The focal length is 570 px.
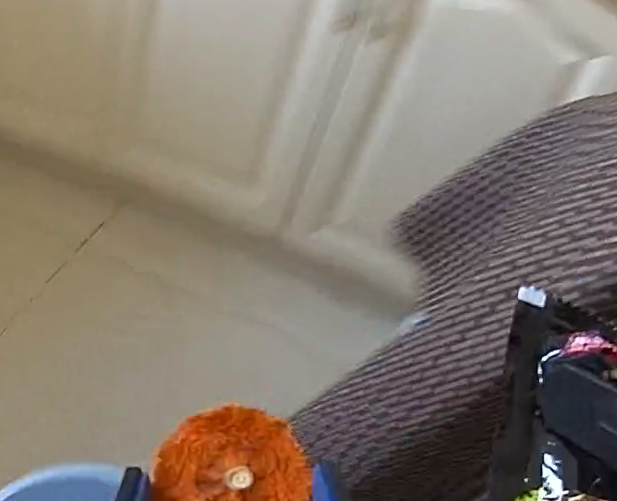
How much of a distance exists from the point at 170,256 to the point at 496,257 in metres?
0.873

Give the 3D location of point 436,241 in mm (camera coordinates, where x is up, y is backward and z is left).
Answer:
(11, -523, -119)

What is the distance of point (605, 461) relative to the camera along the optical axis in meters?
0.115

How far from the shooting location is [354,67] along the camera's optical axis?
0.878 metres

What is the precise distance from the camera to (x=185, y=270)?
1092 millimetres

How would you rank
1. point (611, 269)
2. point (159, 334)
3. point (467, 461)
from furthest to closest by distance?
point (159, 334) → point (467, 461) → point (611, 269)

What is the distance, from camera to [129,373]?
0.878 m

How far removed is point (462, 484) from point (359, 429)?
8.1cm

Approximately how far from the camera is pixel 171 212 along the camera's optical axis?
1167 mm

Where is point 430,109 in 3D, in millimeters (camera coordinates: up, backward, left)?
(229, -884, -199)

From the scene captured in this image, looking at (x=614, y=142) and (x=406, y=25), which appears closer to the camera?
(x=614, y=142)

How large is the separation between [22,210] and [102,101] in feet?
0.937

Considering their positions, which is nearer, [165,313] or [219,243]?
[165,313]

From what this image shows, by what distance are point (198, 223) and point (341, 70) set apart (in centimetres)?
46.1

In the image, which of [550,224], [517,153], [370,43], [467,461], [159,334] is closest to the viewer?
[550,224]

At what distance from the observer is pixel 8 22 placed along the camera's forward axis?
95.8cm

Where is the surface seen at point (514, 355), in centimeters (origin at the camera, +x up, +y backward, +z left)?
(-2.8, -15.5, -6.0)

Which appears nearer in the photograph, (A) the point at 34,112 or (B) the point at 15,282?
(B) the point at 15,282

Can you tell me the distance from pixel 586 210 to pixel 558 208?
2.2 centimetres

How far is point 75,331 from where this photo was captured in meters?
0.899

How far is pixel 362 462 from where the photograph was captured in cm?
37.5

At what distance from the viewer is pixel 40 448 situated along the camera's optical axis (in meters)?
0.722

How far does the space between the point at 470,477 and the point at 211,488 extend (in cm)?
27.3
